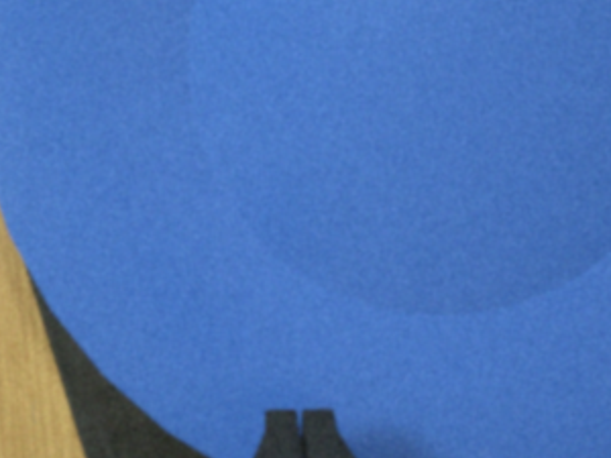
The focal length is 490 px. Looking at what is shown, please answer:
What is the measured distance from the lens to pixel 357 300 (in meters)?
0.15

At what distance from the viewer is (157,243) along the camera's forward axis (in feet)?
0.45

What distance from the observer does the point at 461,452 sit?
0.457ft

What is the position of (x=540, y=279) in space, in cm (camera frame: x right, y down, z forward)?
(7.1, 1.6, 15.2)

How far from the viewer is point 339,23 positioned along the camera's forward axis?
147mm

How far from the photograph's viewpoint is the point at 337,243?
14.8 cm

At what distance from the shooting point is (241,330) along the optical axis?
14.0 cm

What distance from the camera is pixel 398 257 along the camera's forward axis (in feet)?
0.49

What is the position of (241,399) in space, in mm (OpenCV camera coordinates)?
(-18, 49, 135)

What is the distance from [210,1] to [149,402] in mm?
117

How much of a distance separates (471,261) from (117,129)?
0.366 feet

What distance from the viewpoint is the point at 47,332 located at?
14.7 cm
